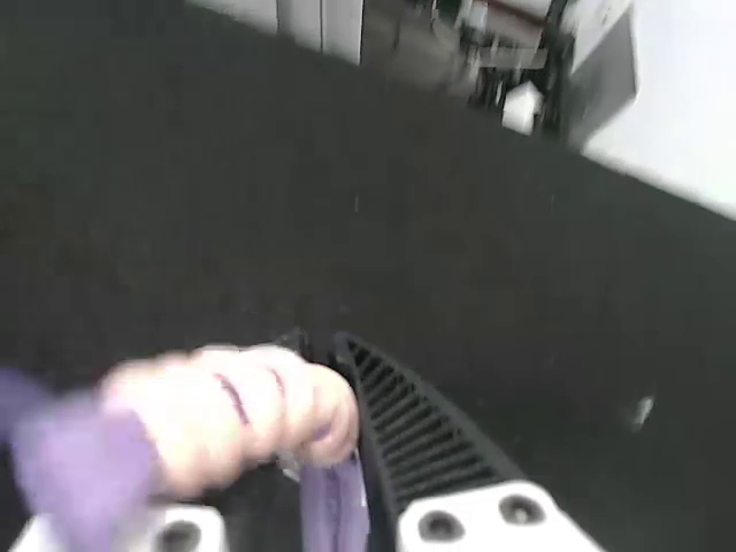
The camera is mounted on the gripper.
Operator: How much distance separates the camera from the surface at (458, 366)?
Robot: 277mm.
Operator: What's the range from the camera to the surface at (96, 531)?
Robot: 68mm.
Operator: So how far away from us is the surface at (442, 510) in this picture?
Robot: 77mm.
Operator: What's the camera depth reading for the surface at (400, 474)?
Robot: 90mm.
Operator: Straight-line distance, the surface at (96, 531) to the surface at (204, 529)?
Robot: 14mm.
Operator: Any idea how far the surface at (442, 510) is from the surface at (458, 366)?
Robot: 204mm.
Operator: What is the depth value of the surface at (476, 497)?
Robot: 80mm.
